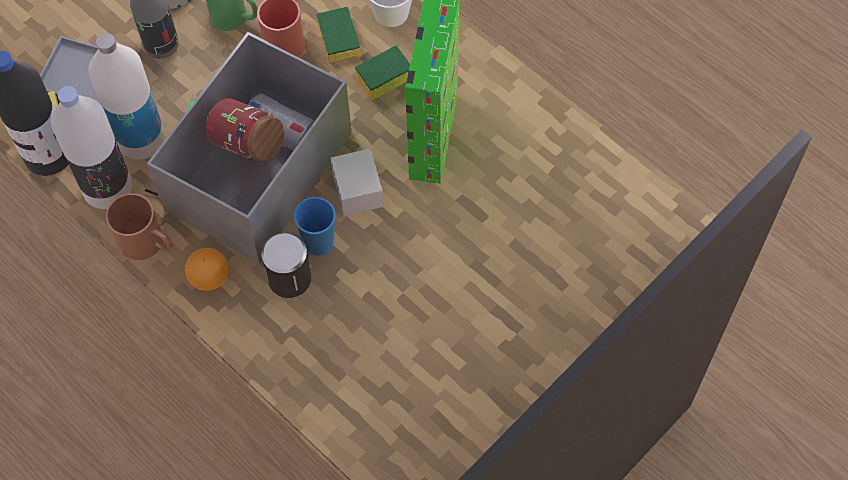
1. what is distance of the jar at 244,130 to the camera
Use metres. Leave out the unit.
2.43
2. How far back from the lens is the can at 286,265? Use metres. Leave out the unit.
2.41
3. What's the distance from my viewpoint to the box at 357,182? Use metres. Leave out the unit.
2.53
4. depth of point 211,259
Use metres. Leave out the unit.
2.47
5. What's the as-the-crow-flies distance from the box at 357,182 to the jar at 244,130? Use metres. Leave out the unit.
0.22
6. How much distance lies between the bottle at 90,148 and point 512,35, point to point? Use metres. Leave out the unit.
1.57
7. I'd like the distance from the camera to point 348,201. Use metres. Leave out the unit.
2.53
